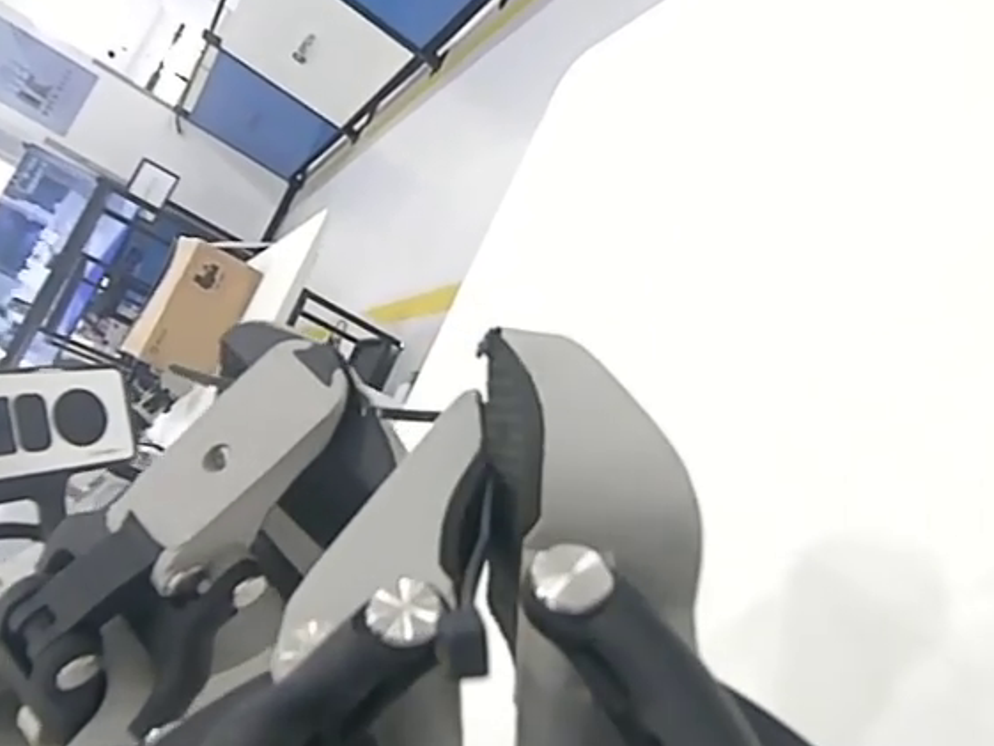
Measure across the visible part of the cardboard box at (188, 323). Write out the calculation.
Real size ≈ 27.7 cm
Edge pixels: (166, 368), (224, 252)
Apparent size = sqrt((224 - 166)^2 + (368 - 252)^2) = 130 px
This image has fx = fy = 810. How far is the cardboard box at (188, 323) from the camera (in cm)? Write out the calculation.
Depth = focal length * real size / apparent size = 810 * 27.7 / 130 = 172.6 cm
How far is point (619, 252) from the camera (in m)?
0.464
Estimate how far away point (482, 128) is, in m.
2.794
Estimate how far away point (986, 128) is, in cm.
28.6
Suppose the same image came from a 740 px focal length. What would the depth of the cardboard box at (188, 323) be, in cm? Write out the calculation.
Depth = focal length * real size / apparent size = 740 * 27.7 / 130 = 157.7 cm
